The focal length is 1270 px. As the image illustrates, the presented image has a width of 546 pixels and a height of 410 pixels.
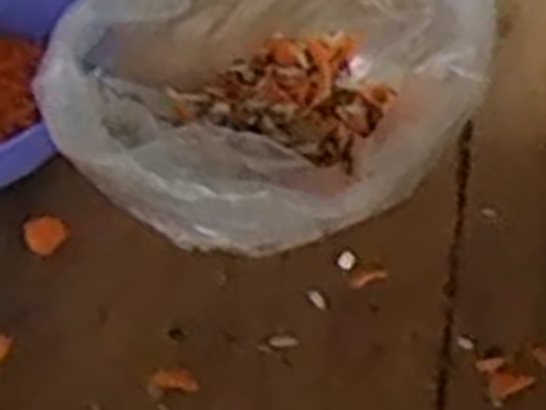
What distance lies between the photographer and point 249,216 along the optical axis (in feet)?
1.503

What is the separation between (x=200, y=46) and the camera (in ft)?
1.782

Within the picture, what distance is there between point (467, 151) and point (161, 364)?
15.6 cm

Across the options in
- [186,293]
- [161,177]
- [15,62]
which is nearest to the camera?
[161,177]

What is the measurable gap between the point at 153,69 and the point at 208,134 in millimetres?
91

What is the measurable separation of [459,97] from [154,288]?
0.139m

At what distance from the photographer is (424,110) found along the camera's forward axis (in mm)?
488

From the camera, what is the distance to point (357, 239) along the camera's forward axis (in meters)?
0.498

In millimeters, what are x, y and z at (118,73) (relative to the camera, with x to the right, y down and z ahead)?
(-64, -54, 528)

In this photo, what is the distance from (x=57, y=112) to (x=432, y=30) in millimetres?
160

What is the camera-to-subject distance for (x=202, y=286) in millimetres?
497

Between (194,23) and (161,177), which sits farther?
(194,23)

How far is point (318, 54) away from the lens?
0.556m

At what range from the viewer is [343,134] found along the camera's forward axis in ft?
1.719

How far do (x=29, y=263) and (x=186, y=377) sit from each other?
87 mm

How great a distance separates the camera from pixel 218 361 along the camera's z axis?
47.5 centimetres

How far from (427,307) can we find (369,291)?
0.025m

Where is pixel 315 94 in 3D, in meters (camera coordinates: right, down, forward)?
(0.018, -0.047, 0.537)

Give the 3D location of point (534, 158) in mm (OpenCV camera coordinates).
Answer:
(109, -19, 522)

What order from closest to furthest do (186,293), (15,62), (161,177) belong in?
(161,177) → (186,293) → (15,62)

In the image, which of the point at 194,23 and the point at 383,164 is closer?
the point at 383,164

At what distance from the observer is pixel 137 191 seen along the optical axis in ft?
1.511

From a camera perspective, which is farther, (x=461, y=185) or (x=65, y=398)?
(x=461, y=185)
